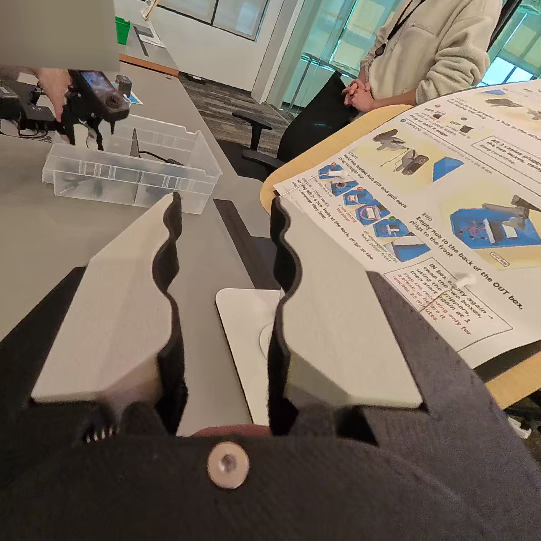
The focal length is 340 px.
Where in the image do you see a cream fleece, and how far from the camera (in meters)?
(434, 55), 1.173 meters

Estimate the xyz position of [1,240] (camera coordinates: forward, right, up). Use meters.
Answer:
(0.412, -0.366, 0.041)

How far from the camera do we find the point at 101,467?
0.164 ft

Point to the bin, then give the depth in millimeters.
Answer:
(128,178), 542 millimeters

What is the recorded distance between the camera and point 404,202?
1.236ft

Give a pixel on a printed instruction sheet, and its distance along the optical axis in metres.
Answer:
(478, 200), 0.353 metres

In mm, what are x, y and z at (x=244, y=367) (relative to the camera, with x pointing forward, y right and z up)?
(432, -36, -114)

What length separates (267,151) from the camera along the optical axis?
346.4 centimetres

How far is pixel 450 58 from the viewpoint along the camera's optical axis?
1.113m

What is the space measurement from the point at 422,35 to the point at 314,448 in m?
1.500

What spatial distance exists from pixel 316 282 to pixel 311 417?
0.120 ft

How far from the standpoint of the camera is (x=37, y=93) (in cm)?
89.6

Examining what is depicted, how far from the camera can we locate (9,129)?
2.334ft

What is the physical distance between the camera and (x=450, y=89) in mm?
1127

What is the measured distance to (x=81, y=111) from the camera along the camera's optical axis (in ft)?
1.641
